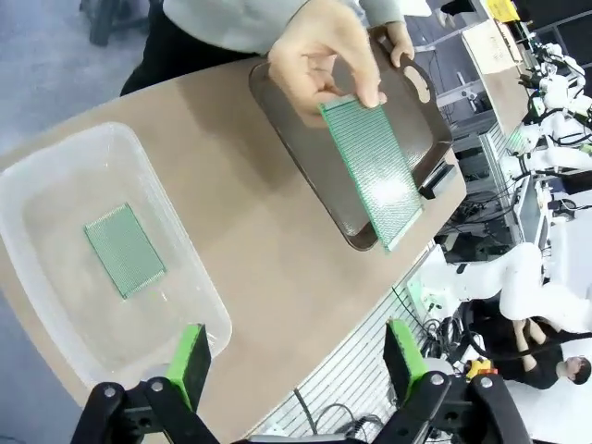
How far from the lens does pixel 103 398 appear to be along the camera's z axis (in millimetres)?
83

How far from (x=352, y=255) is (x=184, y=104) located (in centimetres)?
44.7

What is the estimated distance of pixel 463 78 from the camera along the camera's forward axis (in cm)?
341.3

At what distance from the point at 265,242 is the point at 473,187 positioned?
1765 mm

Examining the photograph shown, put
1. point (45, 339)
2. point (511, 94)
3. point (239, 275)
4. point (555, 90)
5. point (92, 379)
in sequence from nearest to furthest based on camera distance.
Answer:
point (92, 379), point (45, 339), point (239, 275), point (555, 90), point (511, 94)

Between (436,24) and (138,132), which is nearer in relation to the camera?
(138,132)

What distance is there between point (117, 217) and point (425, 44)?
347.4 centimetres

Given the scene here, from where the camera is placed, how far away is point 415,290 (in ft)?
3.334

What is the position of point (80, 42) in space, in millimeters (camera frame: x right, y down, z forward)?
(-988, -834, 1125)

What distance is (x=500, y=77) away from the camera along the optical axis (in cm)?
158.1

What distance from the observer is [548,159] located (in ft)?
4.865

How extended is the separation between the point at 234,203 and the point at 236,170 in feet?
0.187

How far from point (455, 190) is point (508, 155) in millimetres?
1233

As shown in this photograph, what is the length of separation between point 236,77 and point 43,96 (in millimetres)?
1075

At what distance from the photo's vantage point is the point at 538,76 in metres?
1.455

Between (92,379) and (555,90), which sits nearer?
(92,379)

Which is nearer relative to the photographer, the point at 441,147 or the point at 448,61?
the point at 441,147

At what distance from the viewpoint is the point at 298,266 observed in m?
0.613

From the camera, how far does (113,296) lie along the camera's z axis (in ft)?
1.370

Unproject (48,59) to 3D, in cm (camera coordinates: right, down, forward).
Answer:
(-108.9, -72.3, 103.0)

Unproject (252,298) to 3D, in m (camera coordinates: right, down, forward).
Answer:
(-0.075, 0.124, 0.551)

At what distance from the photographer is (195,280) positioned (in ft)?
1.343

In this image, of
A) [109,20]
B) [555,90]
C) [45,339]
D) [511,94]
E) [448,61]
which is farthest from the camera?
[448,61]
